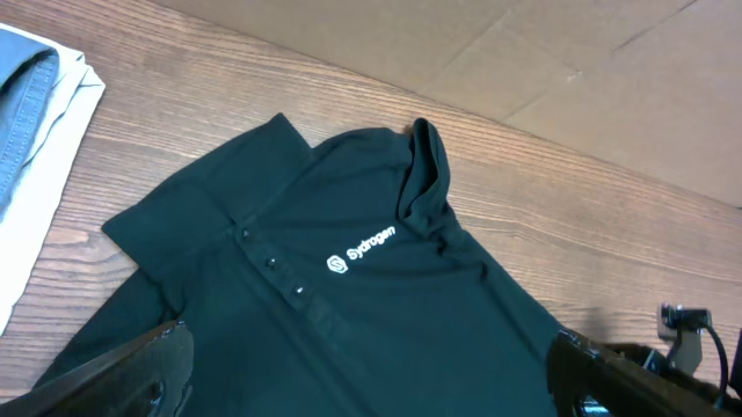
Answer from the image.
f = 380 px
How far apart are the jaw tips and the white logo at <336, 262>? Report lengths in centimetres. About 31.2 cm.
Are the gripper fingertips closer than 17 cm to the cloth at <356, 314>? No.
